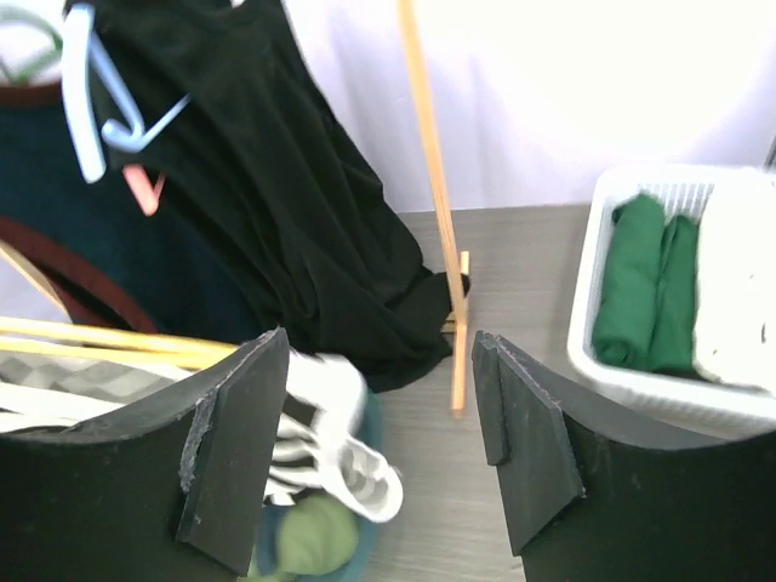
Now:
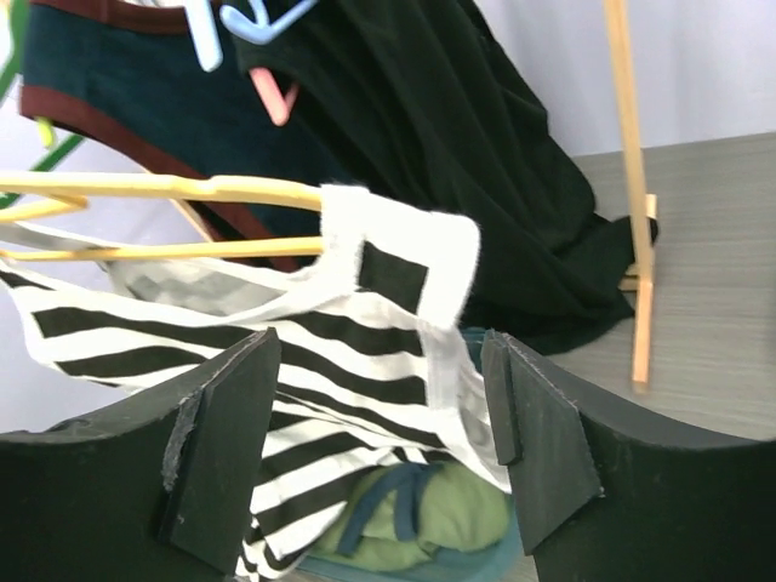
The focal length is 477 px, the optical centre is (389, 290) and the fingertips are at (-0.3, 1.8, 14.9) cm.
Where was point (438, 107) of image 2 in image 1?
[290, 189]
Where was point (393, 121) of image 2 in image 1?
[251, 204]
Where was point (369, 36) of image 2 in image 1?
[230, 136]
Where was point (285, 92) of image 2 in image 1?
[154, 184]
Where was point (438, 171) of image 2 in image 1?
[290, 244]
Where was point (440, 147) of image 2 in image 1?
[292, 225]
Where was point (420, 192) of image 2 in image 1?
[274, 261]
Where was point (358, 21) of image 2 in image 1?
[221, 123]
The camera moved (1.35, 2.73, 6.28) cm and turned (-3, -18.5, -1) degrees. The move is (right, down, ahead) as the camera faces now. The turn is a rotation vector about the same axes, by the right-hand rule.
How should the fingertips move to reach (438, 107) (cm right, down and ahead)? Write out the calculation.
Same point in image 1: (290, 189)
Lens distortion: small
Corrected for the turn = (290, 189) rotated by (3, 18.5, 1) degrees = (447, 164)
Disparity in y = 164 - 107 = 57 px
Pixels from centre = 164 - 290 = -126 px
Depth = (focal length × move down - pixels from centre × move ahead) / disparity = (477 × 2.73 - (-126) × 6.28) / 57 = (1302.21 - (-791.28)) / 57 = 2093.49 / 57 = 36.7 cm
Right of the camera = (x - centre x) × depth / focal length = (438 - 389) × 36.7 / 477 = 3.8 cm
Down from the camera = (y - centre y) × depth / focal length = (107 - 290) × 36.7 / 477 = -14.1 cm
Offset = (right, down, depth) - fingertips = (3.8, -14.1, 36.7) - (-0.3, 1.8, 14.9) = (4.1, -15.9, 21.8) cm
Between the fingers? no
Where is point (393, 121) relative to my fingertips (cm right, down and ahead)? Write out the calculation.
Same point in image 1: (251, 204)
Lens distortion: small
Corrected for the turn = (251, 204) rotated by (3, 18.5, 1) degrees = (410, 181)
Disparity in y = 181 - 121 = 60 px
Pixels from centre = 181 - 290 = -109 px
Depth = (focal length × move down - pixels from centre × move ahead) / disparity = (477 × 2.73 - (-109) × 6.28) / 60 = (1302.21 - (-684.52)) / 60 = 1986.73 / 60 = 33.1 cm
Right of the camera = (x - centre x) × depth / focal length = (393 - 389) × 33.1 / 477 = 0.3 cm
Down from the camera = (y - centre y) × depth / focal length = (121 - 290) × 33.1 / 477 = -11.7 cm
Offset = (right, down, depth) - fingertips = (0.3, -11.7, 33.1) - (-0.3, 1.8, 14.9) = (0.6, -13.5, 18.2) cm
Between the fingers? no
